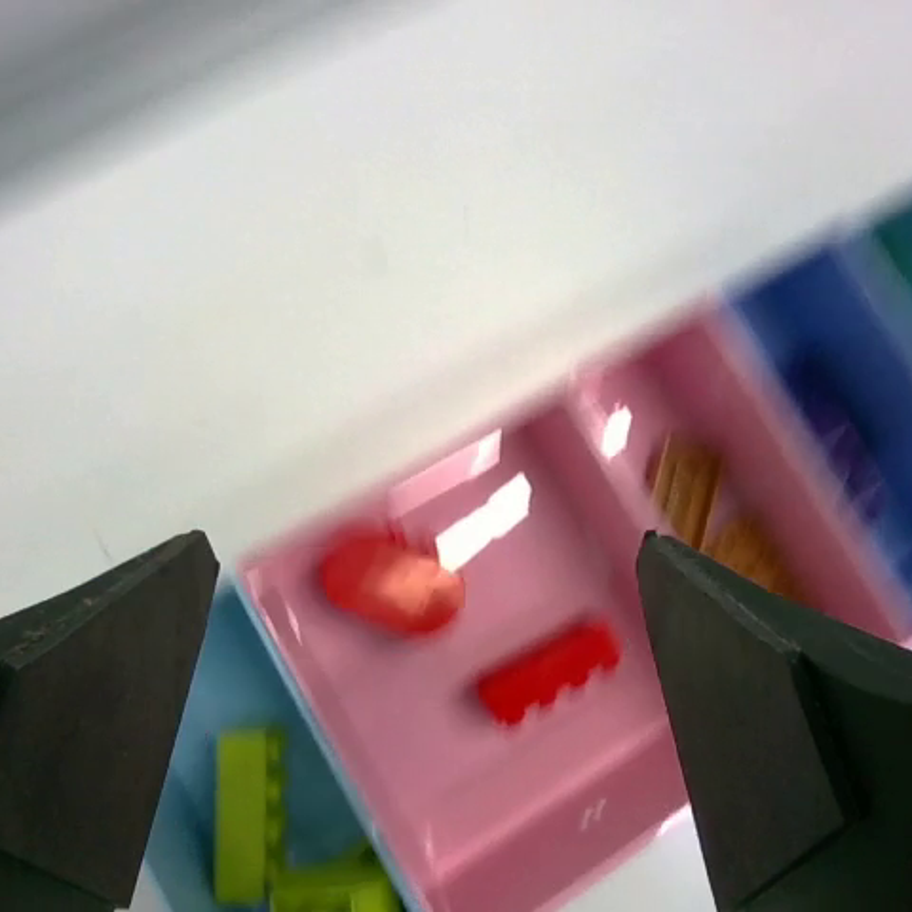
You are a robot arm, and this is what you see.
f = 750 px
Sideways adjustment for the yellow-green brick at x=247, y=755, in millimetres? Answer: left 76
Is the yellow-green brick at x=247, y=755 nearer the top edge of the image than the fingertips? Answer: no
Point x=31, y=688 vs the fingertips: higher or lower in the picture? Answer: lower
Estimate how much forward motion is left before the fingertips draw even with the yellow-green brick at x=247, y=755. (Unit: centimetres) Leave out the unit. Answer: 1.9
